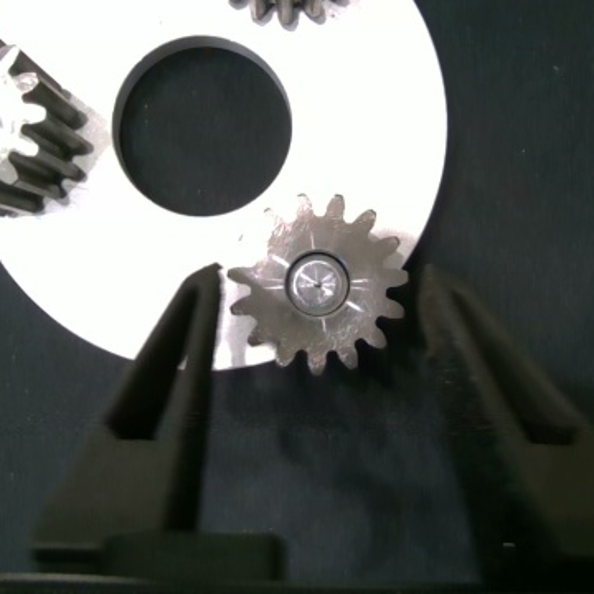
<question>How far would I have to move to get from the carrier pin at (319, 284) to the white carrier disc at (400, 99) in a straight line?
a. 2.9 centimetres b. 4.3 centimetres c. 6.5 centimetres</question>
<answer>c. 6.5 centimetres</answer>
<question>How wide must the gripper open to fit around the carrier pin? Report lengths in centimeters.</question>
<answer>1.5 centimetres.</answer>
<question>Figure out whether the white carrier disc or the carrier pin is nearer the camera.
a. the carrier pin b. the white carrier disc</question>
<answer>a. the carrier pin</answer>
